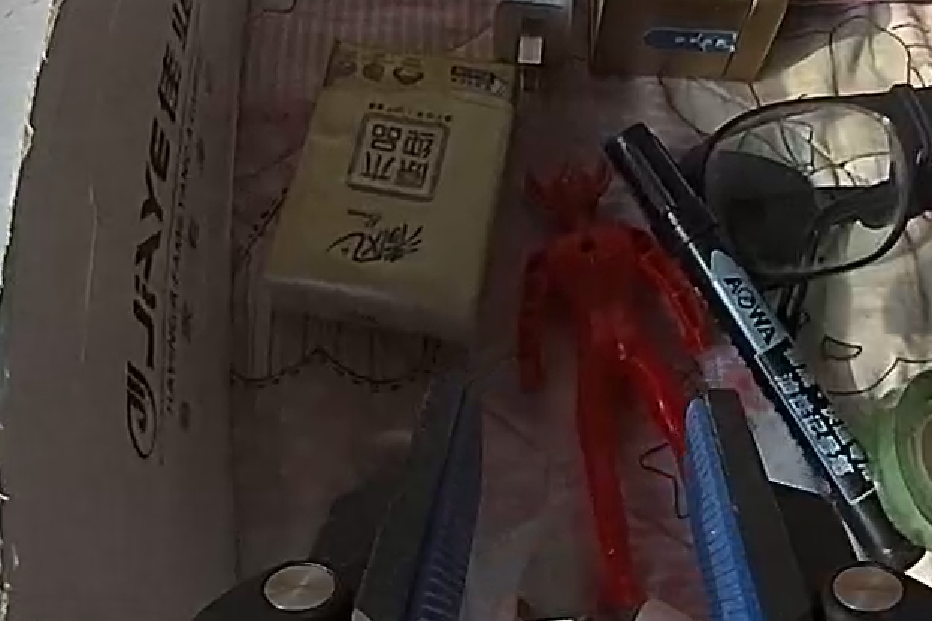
**Compute the depth of the tan packet in camera coordinates. (in centimeters) Answer in JSON.**
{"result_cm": 22.4}

**Distance of the black marker located at (683, 224) relative to the red toy located at (592, 272)? (in centimeters) Answer in JSON.**
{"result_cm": 2.7}

**Is the tan packet's width under 3 centimetres? Answer in JSON.**
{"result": false}

